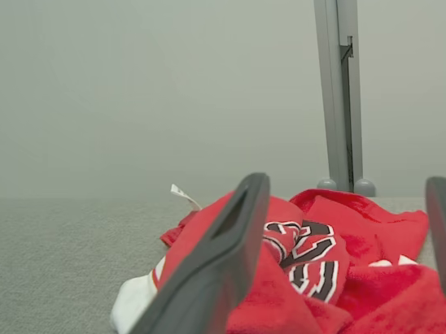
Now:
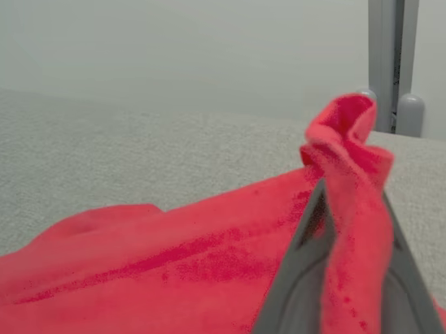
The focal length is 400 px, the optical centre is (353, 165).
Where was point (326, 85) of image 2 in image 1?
[295, 181]
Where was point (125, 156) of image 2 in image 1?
[170, 223]
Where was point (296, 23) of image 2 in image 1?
[269, 135]
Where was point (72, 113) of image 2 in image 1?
[114, 204]
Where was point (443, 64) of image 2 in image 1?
[384, 155]
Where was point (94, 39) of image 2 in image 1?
[92, 161]
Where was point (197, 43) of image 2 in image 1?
[186, 157]
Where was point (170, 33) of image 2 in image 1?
[163, 151]
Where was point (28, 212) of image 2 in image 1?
[113, 258]
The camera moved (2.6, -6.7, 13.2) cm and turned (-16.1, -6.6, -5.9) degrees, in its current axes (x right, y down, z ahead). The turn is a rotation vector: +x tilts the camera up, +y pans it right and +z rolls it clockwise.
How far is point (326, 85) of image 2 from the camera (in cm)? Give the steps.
Same point in image 1: (295, 181)
Lens distortion: small
Without the rotation = (295, 181) rotated by (16.1, 6.6, 5.9) degrees = (345, 63)
Parallax in y = 63 − 85 = -22 px
Pixels from centre = 63 − 165 = -102 px
Depth = (focal length × move down − pixels from centre × move ahead) ÷ parallax = (400 × (-6.7) − (-102) × 13.2) ÷ (-22) = (-2680 − (-1346.4)) ÷ (-22) = -1333.6 ÷ (-22) = 60.6 cm
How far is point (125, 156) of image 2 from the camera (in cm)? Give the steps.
Same point in image 1: (170, 223)
Lens distortion: small
Without the rotation = (170, 223) rotated by (16.1, 6.6, 5.9) degrees = (223, 94)
Parallax in x = 223 − 125 = 98 px
Pixels from centre = 223 − 353 = -130 px
Depth = (focal length × move right − pixels from centre × move ahead) ÷ parallax = (400 × 2.6 − (-130) × 13.2) ÷ 98 = (1040 − (-1716)) ÷ 98 = 2756 ÷ 98 = 28.1 cm
